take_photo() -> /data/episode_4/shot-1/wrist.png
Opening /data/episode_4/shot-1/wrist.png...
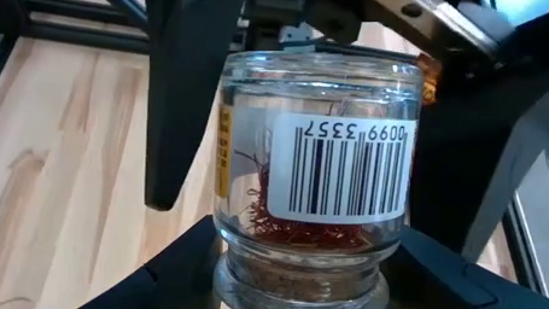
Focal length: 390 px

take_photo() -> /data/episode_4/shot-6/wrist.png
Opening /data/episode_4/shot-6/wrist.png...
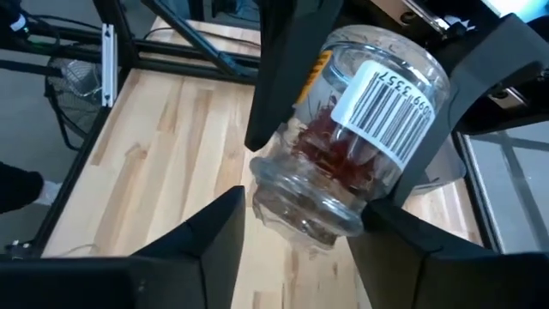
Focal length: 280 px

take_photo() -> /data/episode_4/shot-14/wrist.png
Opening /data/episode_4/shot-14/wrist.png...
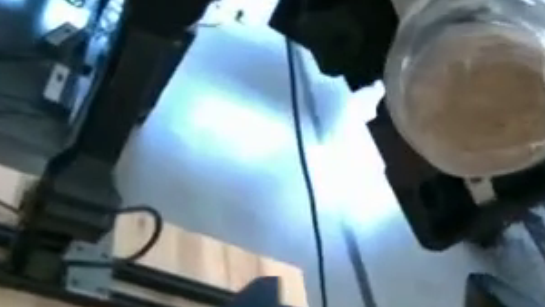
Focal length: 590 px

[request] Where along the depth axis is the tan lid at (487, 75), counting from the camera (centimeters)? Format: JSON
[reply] {"answer_cm": 10.6}
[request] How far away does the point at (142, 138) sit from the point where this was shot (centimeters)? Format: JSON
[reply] {"answer_cm": 253.9}
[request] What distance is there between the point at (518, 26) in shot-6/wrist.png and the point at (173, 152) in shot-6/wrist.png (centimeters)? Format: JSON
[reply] {"answer_cm": 50.7}
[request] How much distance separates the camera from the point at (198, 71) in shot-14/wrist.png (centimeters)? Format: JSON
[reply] {"answer_cm": 331.3}
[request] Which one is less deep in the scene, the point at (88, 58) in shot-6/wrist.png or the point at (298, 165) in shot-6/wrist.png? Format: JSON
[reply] {"answer": "point at (298, 165) in shot-6/wrist.png"}
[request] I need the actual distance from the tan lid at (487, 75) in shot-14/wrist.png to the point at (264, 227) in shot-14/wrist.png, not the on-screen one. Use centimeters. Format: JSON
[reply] {"answer_cm": 244.5}
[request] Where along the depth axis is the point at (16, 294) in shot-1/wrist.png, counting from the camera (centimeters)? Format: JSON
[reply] {"answer_cm": 40.0}
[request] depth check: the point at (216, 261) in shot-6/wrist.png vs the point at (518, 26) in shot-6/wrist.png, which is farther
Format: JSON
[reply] {"answer": "point at (518, 26) in shot-6/wrist.png"}
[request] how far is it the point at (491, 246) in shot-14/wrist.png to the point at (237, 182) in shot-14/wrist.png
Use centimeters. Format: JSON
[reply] {"answer_cm": 196.9}
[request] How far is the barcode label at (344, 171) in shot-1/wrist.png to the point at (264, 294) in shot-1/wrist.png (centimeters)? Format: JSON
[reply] {"answer_cm": 2.7}
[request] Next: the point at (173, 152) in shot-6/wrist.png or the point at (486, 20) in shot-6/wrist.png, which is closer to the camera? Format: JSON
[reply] {"answer": "point at (486, 20) in shot-6/wrist.png"}
